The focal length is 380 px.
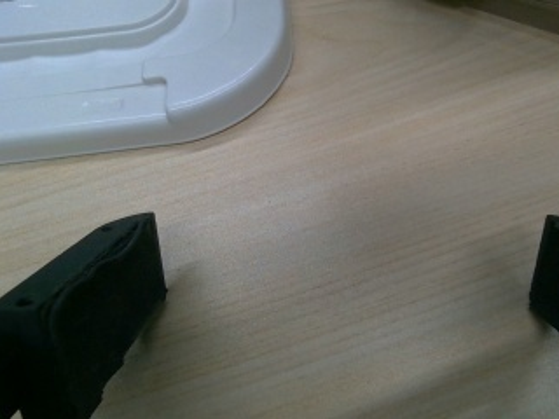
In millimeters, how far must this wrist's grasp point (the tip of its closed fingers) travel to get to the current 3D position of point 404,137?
37

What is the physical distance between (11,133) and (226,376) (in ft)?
0.308

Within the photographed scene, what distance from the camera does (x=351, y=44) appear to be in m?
0.136

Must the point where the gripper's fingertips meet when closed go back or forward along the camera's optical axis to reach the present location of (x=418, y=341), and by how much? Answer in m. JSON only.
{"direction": "back", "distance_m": 0.020}

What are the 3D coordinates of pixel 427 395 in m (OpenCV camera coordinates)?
(0.035, 0.044, 0.087)

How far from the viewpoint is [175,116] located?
11.6cm

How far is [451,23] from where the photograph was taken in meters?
0.138

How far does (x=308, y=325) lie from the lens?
0.096 m

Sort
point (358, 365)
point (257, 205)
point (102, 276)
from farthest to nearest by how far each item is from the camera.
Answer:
point (257, 205) → point (358, 365) → point (102, 276)

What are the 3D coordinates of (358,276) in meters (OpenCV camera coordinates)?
(0.021, 0.018, 0.100)

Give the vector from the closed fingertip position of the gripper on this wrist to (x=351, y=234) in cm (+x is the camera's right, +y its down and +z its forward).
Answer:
(0.1, 0.0, -0.7)

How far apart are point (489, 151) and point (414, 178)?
0.027 metres

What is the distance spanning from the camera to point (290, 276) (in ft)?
0.334

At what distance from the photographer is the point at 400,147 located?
11.6cm

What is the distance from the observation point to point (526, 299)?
0.307ft

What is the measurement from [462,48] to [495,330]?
0.325 ft

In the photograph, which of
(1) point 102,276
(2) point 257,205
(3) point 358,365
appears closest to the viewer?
(1) point 102,276

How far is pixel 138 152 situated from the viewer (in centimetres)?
12.3

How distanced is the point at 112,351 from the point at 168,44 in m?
0.101

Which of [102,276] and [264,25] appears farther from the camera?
[264,25]

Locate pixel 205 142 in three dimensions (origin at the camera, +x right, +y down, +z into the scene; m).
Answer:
(-0.023, -0.021, 0.122)

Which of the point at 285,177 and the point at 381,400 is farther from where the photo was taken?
the point at 285,177

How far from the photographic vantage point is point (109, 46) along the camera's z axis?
131 mm

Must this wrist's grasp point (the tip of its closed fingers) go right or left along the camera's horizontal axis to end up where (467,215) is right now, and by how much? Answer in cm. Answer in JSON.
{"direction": "right", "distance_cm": 3.4}

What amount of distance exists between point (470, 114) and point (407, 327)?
0.073m

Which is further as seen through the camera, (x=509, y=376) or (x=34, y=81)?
(x=34, y=81)
